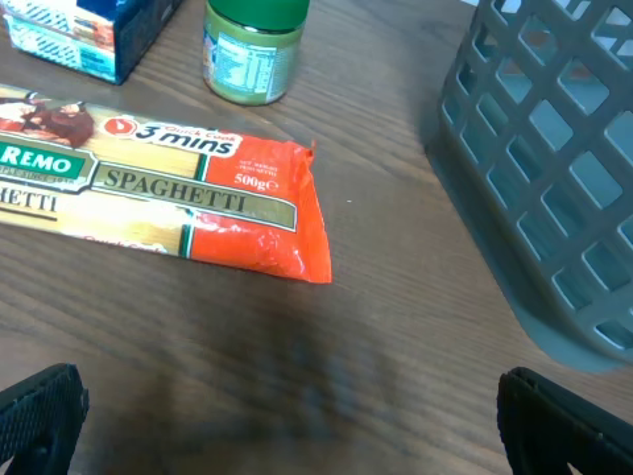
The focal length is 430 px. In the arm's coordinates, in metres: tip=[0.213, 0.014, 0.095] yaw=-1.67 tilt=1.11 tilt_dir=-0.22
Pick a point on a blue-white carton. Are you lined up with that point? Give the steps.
Blue-white carton: at (91, 31)
Going straight down, the gripper lands at: (228, 464)
Error right in the picture ≈ -0.110 m
Error up in the picture ≈ 0.227 m
Picture right, in the arm's axes = (cos(yaw), sin(yaw)) = (cos(-1.67), sin(-1.67)) = (-0.099, -0.995)
Picture up, in the arm's axes = (-sin(yaw), cos(yaw)) = (0.995, -0.099)
Move = error right × picture right + error up × picture up = -0.110 × (-0.099, -0.995) + 0.227 × (0.995, -0.099) = (0.237, 0.087) m
Target = tip + move = (0.213, 0.014) + (0.237, 0.087) = (0.450, 0.101) m
Length of the move = √(0.237² + 0.087²) = 0.252 m
Lined up (within 0.02 m)? 0.252 ≥ 0.02, so no
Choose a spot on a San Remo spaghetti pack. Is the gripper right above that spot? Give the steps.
San Remo spaghetti pack: at (103, 191)
Going straight down, the gripper lands at: (228, 464)
Error right in the picture ≈ -0.074 m
Error up in the picture ≈ 0.111 m
Picture right, in the arm's axes = (cos(yaw), sin(yaw)) = (cos(-1.67), sin(-1.67)) = (-0.099, -0.995)
Picture up, in the arm's axes = (-sin(yaw), cos(yaw)) = (0.995, -0.099)
Move = error right × picture right + error up × picture up = -0.074 × (-0.099, -0.995) + 0.111 × (0.995, -0.099) = (0.118, 0.063) m
Target = tip + move = (0.213, 0.014) + (0.118, 0.063) = (0.331, 0.077) m
Length of the move = √(0.118² + 0.063²) = 0.134 m
Lined up (within 0.02 m)? 0.134 ≥ 0.02, so no
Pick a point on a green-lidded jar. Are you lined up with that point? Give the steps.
Green-lidded jar: at (252, 48)
Going straight down, the gripper lands at: (228, 464)
Error right in the picture ≈ -0.012 m (measured in the arm's xy plane; from this camera angle, the point appears right of the landing spot)
Error up in the picture ≈ 0.230 m
Picture right, in the arm's axes = (cos(yaw), sin(yaw)) = (cos(-1.67), sin(-1.67)) = (-0.099, -0.995)
Picture up, in the arm's axes = (-sin(yaw), cos(yaw)) = (0.995, -0.099)
Move = error right × picture right + error up × picture up = -0.012 × (-0.099, -0.995) + 0.230 × (0.995, -0.099) = (0.230, -0.011) m
Target = tip + move = (0.213, 0.014) + (0.230, -0.011) = (0.443, 0.003) m
Length of the move = √(0.230² + (-0.011)²) = 0.230 m
Lined up (within 0.02 m)? 0.230 ≥ 0.02, so no
